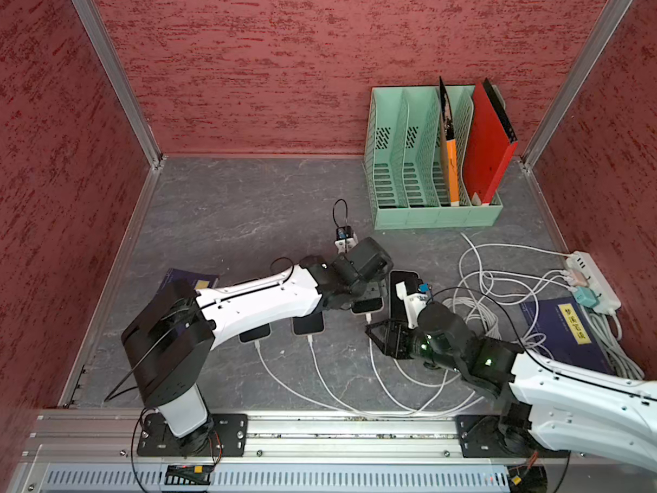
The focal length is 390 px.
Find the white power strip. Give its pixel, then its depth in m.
(607, 301), 0.901 m
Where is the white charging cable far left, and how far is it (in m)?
(272, 375), 0.827 m
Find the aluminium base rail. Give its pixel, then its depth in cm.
(68, 469), 71.8 cm
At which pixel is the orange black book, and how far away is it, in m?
(450, 151), 0.864 m
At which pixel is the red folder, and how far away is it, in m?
(493, 153), 0.866 m
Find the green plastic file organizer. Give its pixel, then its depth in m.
(406, 183), 1.156 m
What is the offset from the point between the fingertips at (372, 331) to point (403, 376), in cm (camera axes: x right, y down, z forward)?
6.7, 9.9, 1.4
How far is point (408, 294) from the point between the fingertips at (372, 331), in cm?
12.1
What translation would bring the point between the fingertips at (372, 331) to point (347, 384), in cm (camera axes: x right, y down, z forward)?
-5.1, 11.6, 1.1
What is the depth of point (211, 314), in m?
0.465
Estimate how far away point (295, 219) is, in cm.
109.2
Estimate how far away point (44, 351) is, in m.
0.790
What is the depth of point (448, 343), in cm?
62.3
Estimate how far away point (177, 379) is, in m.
0.450
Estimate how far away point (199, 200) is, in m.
1.122
